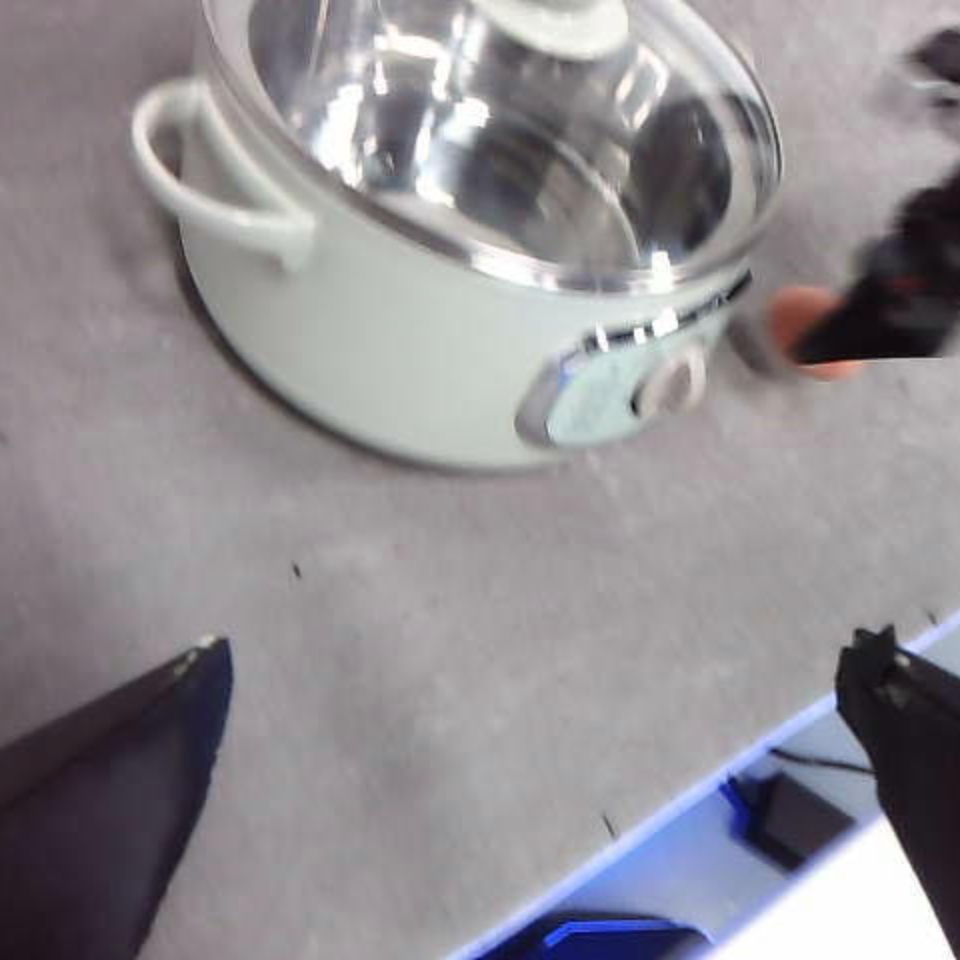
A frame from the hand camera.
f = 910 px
[request] Tell me whether the jaws would still fall short of the egg near (805, 325) once pushed 600 millimeters along their axis. True or false?
[reply] False.
[request] To reach the sage-green pot near (365, 341), how far do I go left or right, up or down, forward or back, in mm? Number only. Use signs: + is left and up and forward.
[reply] 64, 4, 213
[request] left or right for the egg near (805, 325)
[reply] right
